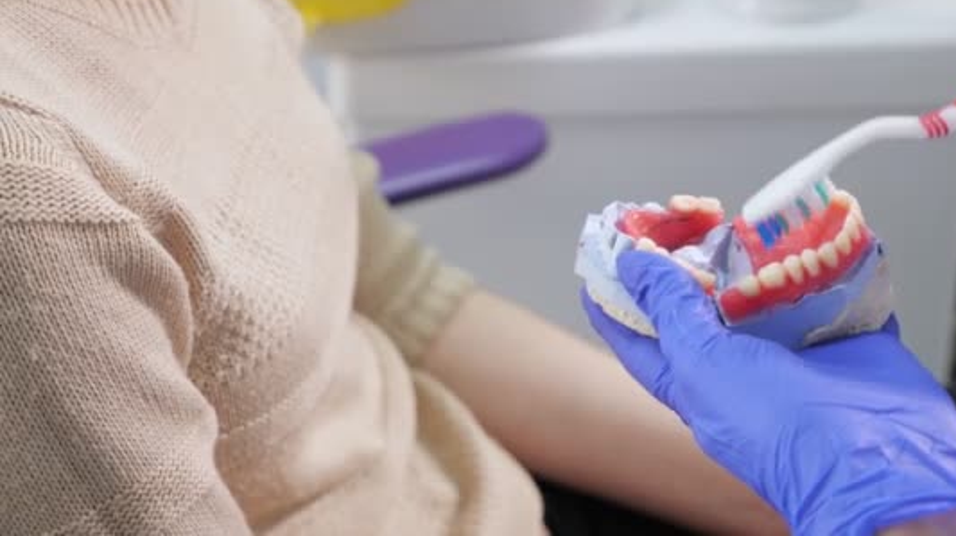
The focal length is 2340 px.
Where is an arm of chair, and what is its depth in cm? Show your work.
Position in the image: (454, 155)
Endpoints: (381, 171), (546, 135)
Apparent size = √((546 - 381)² + (171 - 135)²) = 169 px
Actual size ≈ 8.3 cm
Distance = focal length · actual size / apparent size = 2340 · 8.3 / 169 = 114.9 cm
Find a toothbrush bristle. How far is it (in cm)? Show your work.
Position in the image: (795, 212)
Endpoints: (761, 239), (833, 185)
Apparent size = √((833 - 761)² + (239 - 185)²) = 90 px
Actual size ≈ 3.2 cm
Distance = focal length · actual size / apparent size = 2340 · 3.2 / 90 = 83.2 cm
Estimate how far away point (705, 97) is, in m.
1.256
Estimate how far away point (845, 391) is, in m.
0.798
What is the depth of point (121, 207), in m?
0.819
